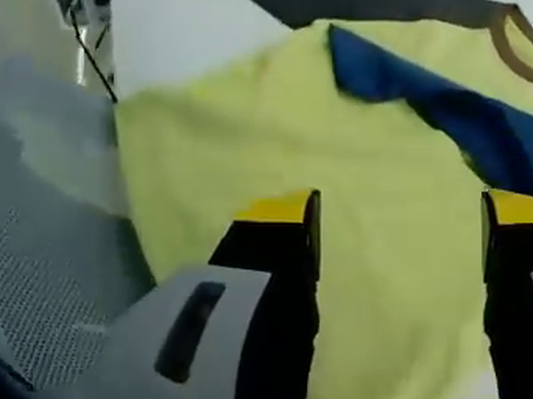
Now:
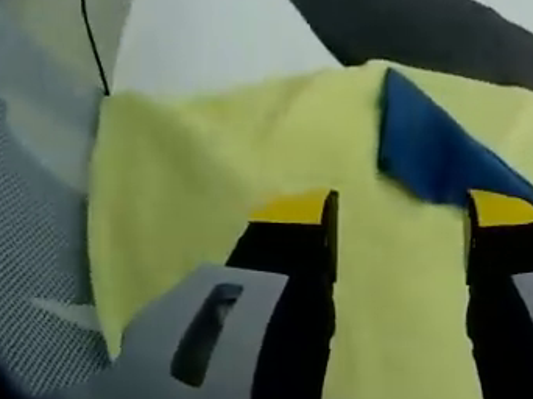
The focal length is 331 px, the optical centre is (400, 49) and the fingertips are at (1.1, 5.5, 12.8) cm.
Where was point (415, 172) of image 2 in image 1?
[363, 84]
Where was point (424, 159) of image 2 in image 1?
[369, 75]
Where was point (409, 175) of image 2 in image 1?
[359, 87]
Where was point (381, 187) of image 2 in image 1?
[342, 99]
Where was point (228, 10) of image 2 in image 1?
[199, 13]
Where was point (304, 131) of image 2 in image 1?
[281, 81]
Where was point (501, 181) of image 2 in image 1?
[426, 79]
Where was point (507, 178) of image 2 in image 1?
[431, 77]
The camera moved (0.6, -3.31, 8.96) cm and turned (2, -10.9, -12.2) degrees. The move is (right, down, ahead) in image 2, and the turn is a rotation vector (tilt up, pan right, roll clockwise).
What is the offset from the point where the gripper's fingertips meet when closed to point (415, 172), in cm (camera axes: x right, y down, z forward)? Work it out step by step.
Match in image 1: (363, 84)
Lens distortion: small
With the camera's turn undone = (363, 84) rotated by (-2, 10.9, 12.2) degrees = (418, 94)
Parallax in y = 94 − 172 = -78 px
Pixels from centre = 94 − 49 = 45 px
Depth = (focal length × move down − pixels from centre × move ahead) ÷ parallax = (331 × (-3.31) − 45 × 8.96) ÷ (-78) = (-1095.61 − 403.2) ÷ (-78) = -1498.81 ÷ (-78) = 19.2 cm
Right of the camera ≈ 0.9 cm
Down from the camera ≈ 7.5 cm
Offset = (right, down, depth) − fingertips = (0.9, 7.5, 19.2) − (1.1, 5.5, 12.8) = (-0.2, 2.0, 6.4) cm
Is that point where the fingertips would close? no
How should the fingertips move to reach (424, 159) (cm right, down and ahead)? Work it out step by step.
Match in image 1: (369, 75)
Lens distortion: small
With the camera's turn undone = (369, 75) rotated by (-2, 10.9, 12.2) degrees = (426, 86)
Parallax in y = 86 − 159 = -73 px
Pixels from centre = 86 − 49 = 37 px
Depth = (focal length × move down − pixels from centre × move ahead) ÷ parallax = (331 × (-3.31) − 37 × 8.96) ÷ (-73) = (-1095.61 − 331.52) ÷ (-73) = -1427.13 ÷ (-73) = 19.5 cm
Right of the camera ≈ 1.5 cm
Down from the camera ≈ 6.8 cm
Offset = (right, down, depth) − fingertips = (1.5, 6.8, 19.5) − (1.1, 5.5, 12.8) = (0.4, 1.3, 6.7) cm
Is that point where the fingertips would close? no
